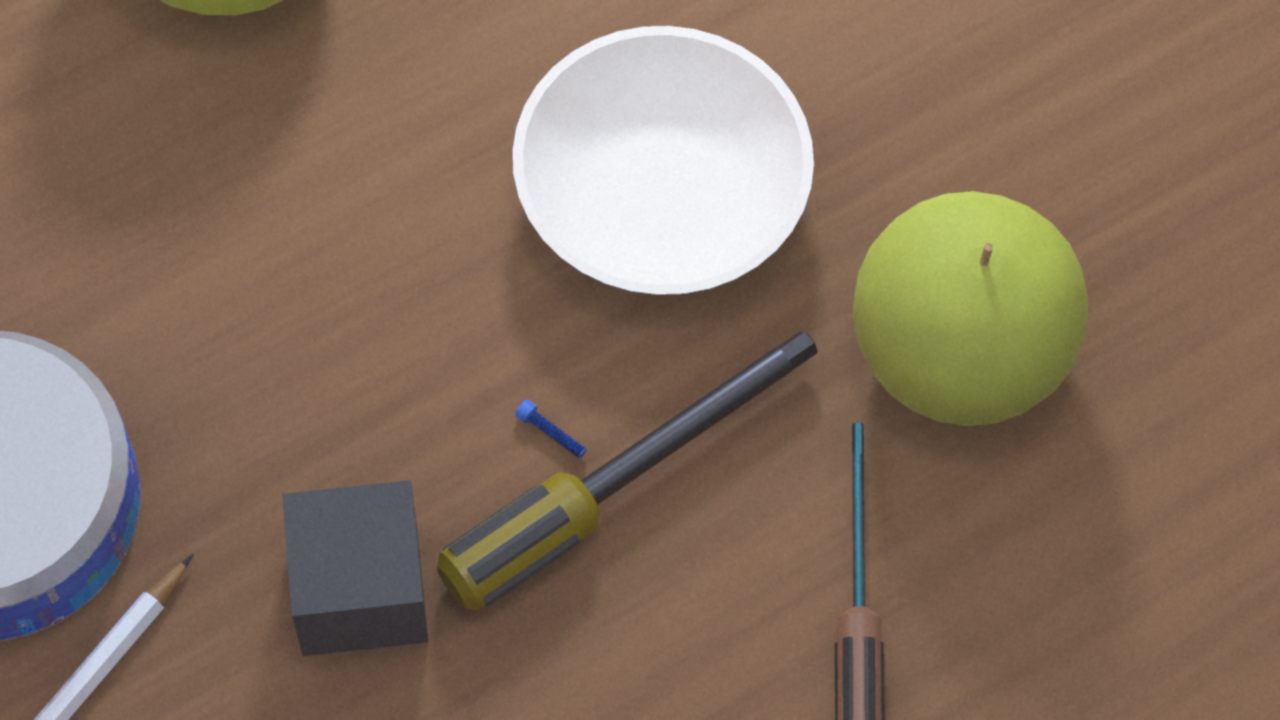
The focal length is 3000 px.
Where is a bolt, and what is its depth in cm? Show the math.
Location: (548, 428)
Edges: (519, 406), (583, 454)
Size in the image = √((583 - 519)² + (454 - 406)²) = 80 px
True size ≈ 2.4 cm
Distance from the camera = focal length · true size / size in the image = 3000 · 2.4 / 80 = 90.0 cm
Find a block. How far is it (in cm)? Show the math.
Location: (354, 568)
Edges: (345, 487), (362, 649)
Size in the image = √((362 - 345)² + (649 - 487)²) = 163 px
True size ≈ 4.8 cm
Distance from the camera = focal length · true size / size in the image = 3000 · 4.8 / 163 = 88.3 cm
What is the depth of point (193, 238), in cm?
90.6
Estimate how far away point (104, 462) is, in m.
0.839
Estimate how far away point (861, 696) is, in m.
0.840
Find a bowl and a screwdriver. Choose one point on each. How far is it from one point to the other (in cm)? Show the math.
Bowl: at (663, 160), depth ≈ 91.6 cm
Screwdriver: at (575, 501), depth ≈ 85.4 cm
Difference across the image ≈ 10.4 cm
Depth difference = 91.6 - 85.4 = 6.2 cm
Total distance = √(difference across the image² + depth difference²) = √(10.4² + 6.2²) = 12.1 cm
